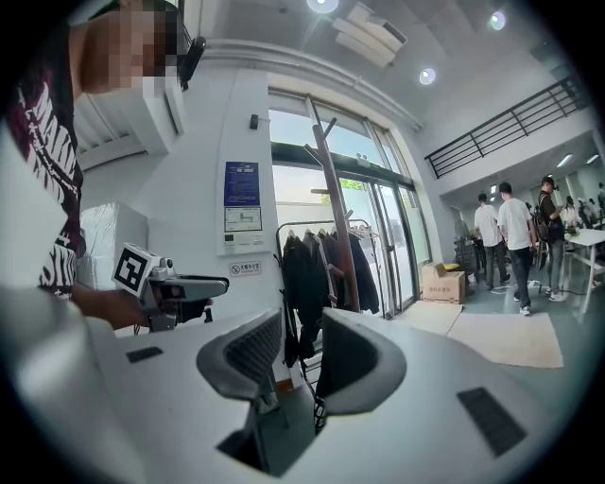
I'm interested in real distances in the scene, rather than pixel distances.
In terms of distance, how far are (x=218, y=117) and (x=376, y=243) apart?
104.62 inches

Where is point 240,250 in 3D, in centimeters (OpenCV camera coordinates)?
(-47.8, 7.2, 104.7)

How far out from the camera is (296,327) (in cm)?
105.0

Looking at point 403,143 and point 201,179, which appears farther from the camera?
point 403,143

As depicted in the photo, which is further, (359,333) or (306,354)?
(306,354)

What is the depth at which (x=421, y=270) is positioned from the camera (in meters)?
2.39

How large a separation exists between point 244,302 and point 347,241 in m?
0.95

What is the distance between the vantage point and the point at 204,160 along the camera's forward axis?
105.7 centimetres

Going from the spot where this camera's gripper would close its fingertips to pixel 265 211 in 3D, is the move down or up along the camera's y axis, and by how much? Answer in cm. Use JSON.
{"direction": "up", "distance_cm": 30.2}

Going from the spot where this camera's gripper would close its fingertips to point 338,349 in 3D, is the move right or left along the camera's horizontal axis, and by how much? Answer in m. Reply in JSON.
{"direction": "right", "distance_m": 0.032}

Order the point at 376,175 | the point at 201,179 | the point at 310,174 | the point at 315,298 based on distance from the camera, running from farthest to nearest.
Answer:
1. the point at 376,175
2. the point at 310,174
3. the point at 201,179
4. the point at 315,298

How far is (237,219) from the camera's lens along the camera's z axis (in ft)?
3.52

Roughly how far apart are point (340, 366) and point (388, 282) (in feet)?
7.88

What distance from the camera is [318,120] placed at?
2040 millimetres

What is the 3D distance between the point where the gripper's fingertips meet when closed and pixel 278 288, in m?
1.07

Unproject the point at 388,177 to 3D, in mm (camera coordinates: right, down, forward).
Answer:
(1694, -1261, 2452)

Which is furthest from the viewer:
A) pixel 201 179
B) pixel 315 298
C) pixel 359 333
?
pixel 201 179

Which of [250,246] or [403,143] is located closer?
[250,246]

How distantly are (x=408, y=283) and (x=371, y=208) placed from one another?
159.1 centimetres

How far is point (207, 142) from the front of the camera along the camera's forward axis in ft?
3.56

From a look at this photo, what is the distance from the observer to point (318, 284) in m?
0.94

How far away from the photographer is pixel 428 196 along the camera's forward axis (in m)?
2.67

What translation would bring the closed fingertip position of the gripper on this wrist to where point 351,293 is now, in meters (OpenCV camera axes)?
(0.150, 0.103, 0.288)

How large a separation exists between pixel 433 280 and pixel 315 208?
7.993ft

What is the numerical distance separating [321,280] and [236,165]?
121.3cm

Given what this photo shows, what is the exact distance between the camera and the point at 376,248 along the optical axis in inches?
79.78

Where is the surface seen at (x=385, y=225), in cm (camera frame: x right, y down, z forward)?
(136.4, -25.2, 216.1)
